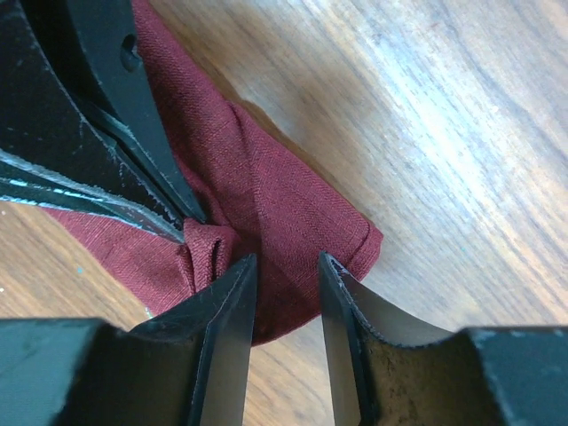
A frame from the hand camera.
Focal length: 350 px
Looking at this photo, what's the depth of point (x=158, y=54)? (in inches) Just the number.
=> 5.3
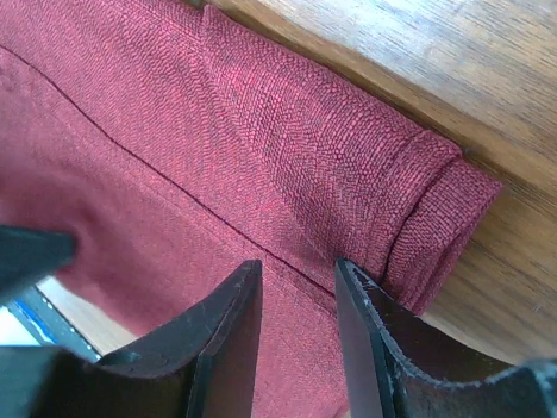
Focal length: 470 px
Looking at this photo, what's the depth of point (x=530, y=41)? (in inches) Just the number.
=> 3.5
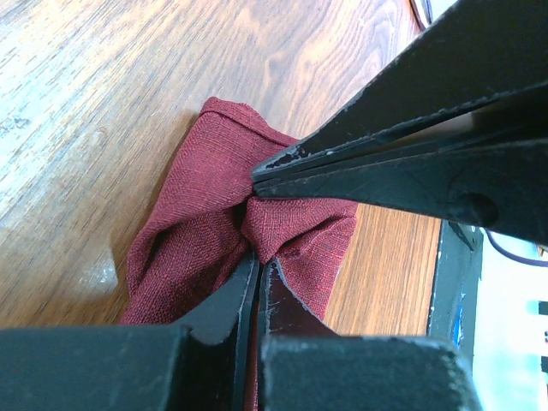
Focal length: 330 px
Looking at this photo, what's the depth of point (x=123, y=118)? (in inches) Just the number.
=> 4.9
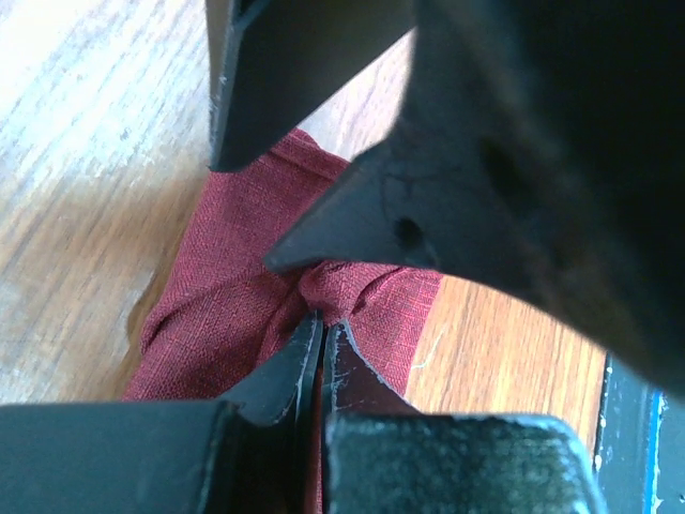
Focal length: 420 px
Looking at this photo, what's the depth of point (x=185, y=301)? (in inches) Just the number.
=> 5.0
